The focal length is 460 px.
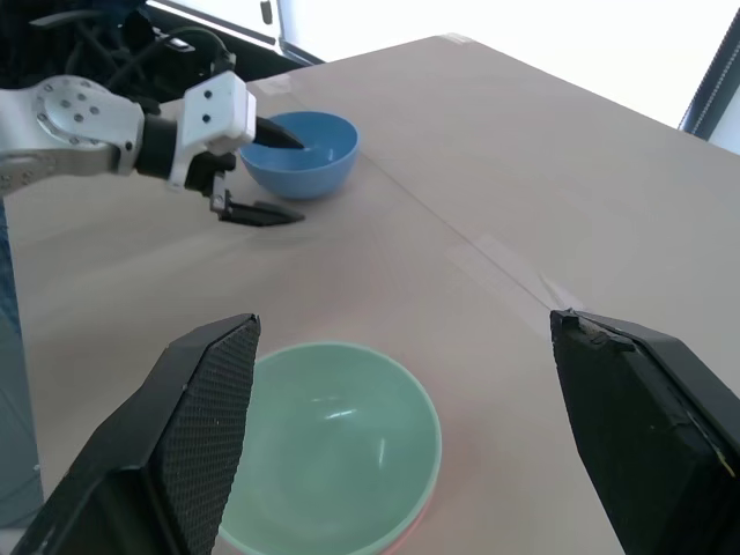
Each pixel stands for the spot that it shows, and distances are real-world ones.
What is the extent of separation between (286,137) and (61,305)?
252 mm

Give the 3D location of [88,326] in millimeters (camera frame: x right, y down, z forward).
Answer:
(-226, 41, 371)

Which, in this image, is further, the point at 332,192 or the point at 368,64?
the point at 368,64

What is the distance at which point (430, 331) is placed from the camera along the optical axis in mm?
368

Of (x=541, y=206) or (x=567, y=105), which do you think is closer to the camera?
(x=541, y=206)

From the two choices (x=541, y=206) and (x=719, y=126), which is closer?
(x=541, y=206)

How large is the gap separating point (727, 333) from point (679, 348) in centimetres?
38.5

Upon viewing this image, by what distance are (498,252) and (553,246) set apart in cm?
5.5

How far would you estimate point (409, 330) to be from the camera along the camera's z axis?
36.9 centimetres

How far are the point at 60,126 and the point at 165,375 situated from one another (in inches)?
12.21

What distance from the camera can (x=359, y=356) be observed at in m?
0.288

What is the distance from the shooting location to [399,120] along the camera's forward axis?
0.620 m

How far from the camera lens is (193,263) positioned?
419mm

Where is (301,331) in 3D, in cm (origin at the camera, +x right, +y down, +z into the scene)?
(-4.9, 4.4, 36.8)

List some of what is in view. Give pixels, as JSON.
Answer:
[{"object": "blue bowl", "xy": [304, 152]}]

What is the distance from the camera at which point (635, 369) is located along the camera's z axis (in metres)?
0.069

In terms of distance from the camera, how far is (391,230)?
456 millimetres

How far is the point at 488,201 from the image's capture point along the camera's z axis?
0.491m
